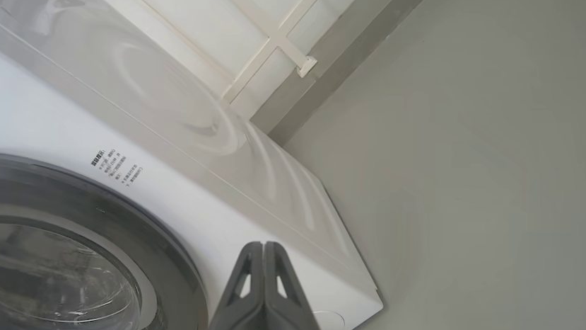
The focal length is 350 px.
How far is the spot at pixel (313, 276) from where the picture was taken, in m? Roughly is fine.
Its depth is about 0.49 metres.
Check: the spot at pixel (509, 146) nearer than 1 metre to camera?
yep
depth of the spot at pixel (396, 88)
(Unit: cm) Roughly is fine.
Roughly 99 centimetres from the viewpoint.
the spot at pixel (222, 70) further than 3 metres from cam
nope
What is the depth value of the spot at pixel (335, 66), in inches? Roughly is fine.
Estimated at 47 inches.
